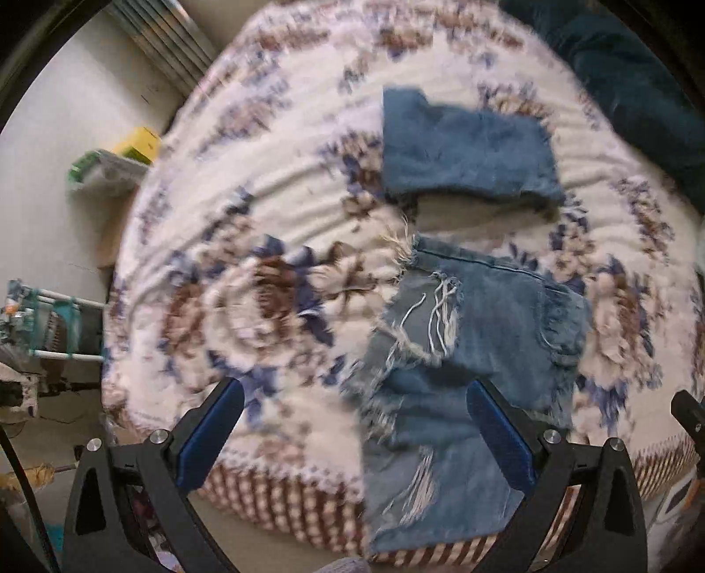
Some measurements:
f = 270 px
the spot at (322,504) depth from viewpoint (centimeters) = 31.1
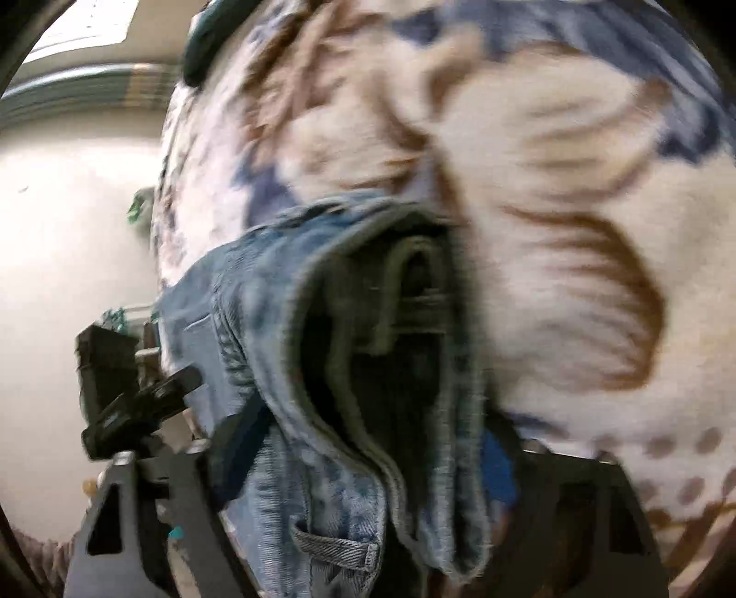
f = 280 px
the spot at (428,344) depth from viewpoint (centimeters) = 8.0
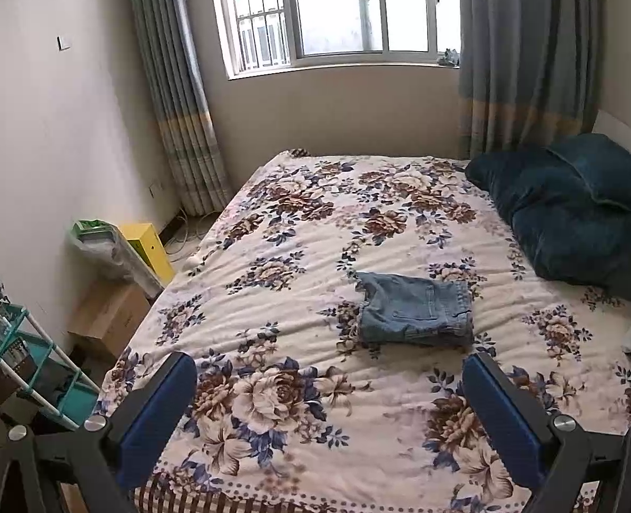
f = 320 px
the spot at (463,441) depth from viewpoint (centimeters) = 56.4
